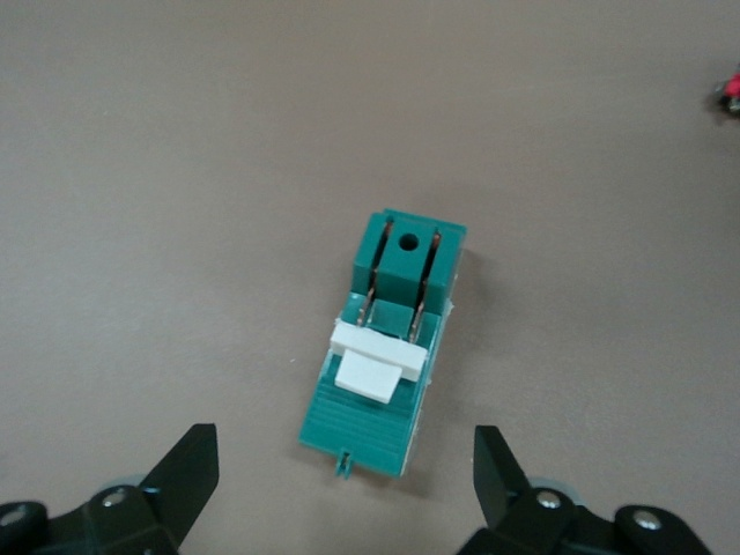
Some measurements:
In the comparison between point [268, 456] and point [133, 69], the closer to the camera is point [268, 456].
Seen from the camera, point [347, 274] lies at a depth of 24.3 centimetres.
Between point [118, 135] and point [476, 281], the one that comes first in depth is point [476, 281].
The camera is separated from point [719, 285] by 22.5 centimetres.
